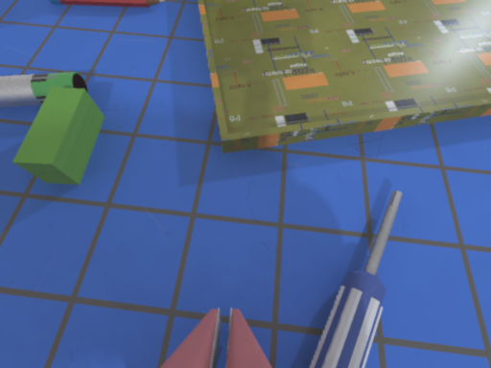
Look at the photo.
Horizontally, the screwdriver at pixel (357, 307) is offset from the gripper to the right.
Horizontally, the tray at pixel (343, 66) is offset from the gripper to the right.
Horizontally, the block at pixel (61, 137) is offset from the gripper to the left.
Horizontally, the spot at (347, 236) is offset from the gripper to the right.
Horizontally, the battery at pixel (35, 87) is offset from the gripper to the left.
